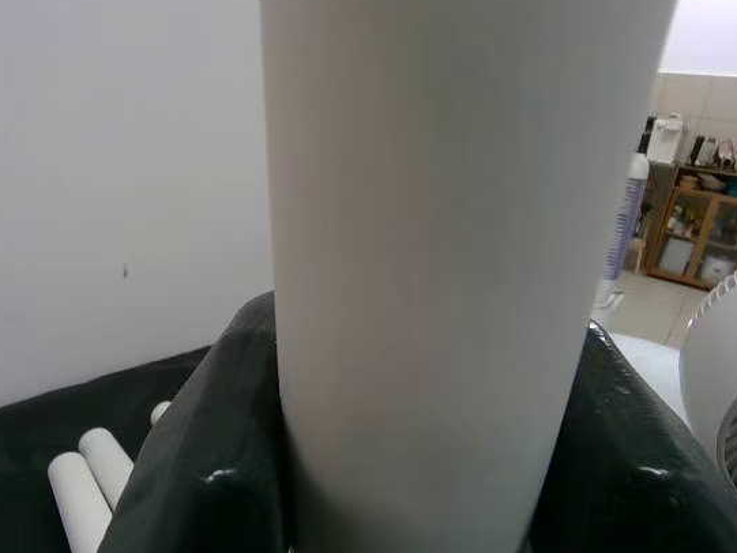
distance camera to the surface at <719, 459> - 20.8 in
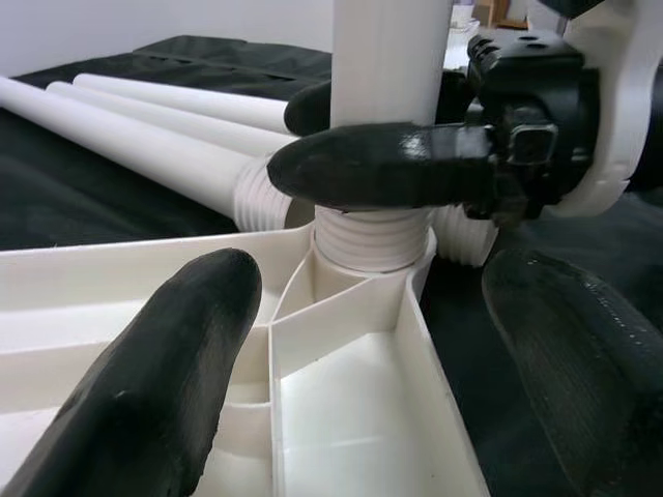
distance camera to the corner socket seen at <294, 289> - 7.0 in
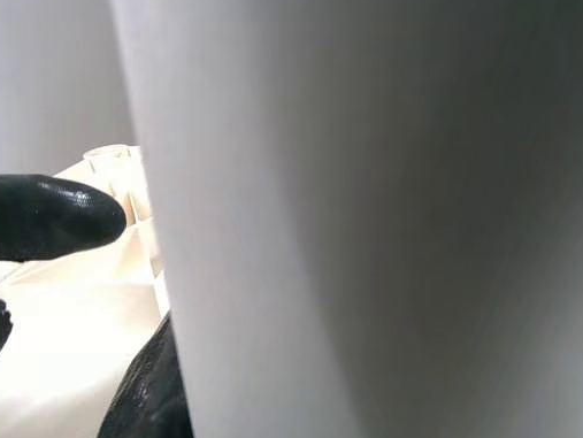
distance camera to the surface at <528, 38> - 1.6 in
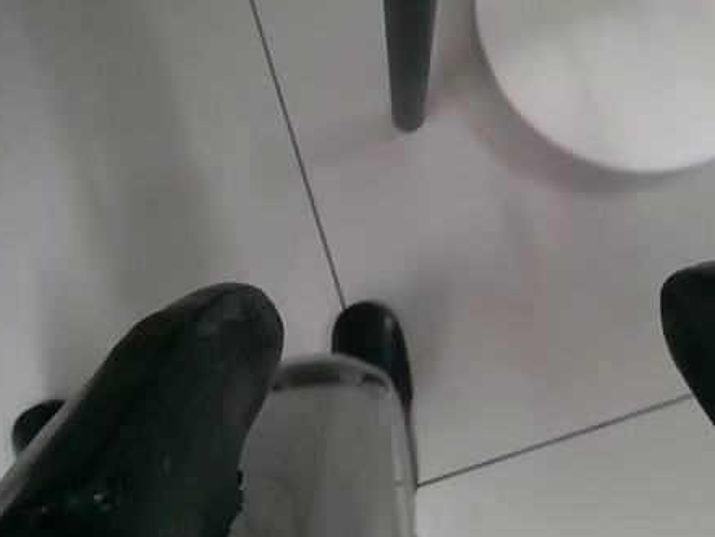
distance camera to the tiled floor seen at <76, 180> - 25.0 in
